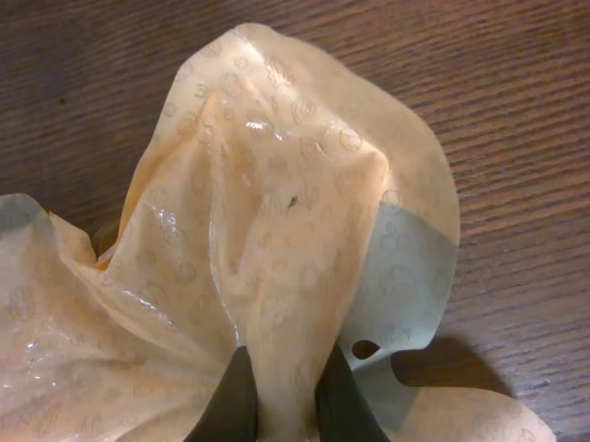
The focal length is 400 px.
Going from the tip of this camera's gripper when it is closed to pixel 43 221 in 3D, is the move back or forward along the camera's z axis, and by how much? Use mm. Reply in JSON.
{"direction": "forward", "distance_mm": 19}

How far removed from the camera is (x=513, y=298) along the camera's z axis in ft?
0.364

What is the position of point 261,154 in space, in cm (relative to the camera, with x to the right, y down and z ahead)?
(-0.9, -1.7, 10.2)

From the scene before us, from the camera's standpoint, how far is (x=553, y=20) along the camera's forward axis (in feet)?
0.361

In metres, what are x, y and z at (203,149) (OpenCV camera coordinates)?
(-0.024, -0.019, 0.105)

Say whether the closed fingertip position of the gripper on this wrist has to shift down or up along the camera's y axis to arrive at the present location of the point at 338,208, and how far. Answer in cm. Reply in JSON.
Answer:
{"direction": "up", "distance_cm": 3.8}

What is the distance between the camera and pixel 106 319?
0.355 feet

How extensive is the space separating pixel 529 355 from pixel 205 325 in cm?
8.9

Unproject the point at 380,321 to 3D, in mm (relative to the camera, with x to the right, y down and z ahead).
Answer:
(22, 26, 104)

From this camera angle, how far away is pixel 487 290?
111mm

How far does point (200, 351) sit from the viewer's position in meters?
0.105

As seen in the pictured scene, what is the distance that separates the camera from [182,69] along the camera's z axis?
0.350 feet

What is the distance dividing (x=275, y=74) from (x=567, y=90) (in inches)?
3.19

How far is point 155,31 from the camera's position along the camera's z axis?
113mm

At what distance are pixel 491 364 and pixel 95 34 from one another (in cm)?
14.6

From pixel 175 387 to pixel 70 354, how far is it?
0.098 ft

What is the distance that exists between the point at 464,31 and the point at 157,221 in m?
0.099

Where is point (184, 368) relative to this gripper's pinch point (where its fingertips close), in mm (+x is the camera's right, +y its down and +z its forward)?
(-28, 5, 11)

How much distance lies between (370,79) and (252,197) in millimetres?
48

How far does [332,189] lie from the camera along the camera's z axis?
9.7cm

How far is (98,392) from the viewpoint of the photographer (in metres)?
0.106

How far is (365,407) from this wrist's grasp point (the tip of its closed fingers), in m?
0.032
